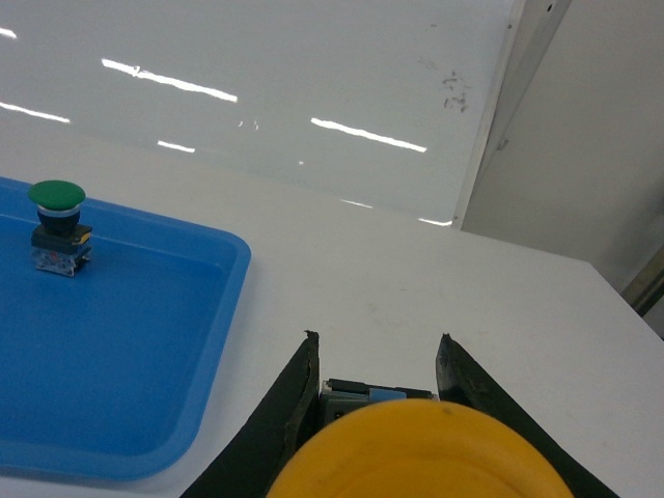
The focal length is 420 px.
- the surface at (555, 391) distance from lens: 443 mm
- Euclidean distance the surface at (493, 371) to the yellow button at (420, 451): 412 mm
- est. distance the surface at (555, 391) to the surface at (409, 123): 435 mm
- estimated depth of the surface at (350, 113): 645 mm
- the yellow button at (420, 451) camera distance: 63 mm
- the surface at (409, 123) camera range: 663 mm
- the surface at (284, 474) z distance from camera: 63 mm
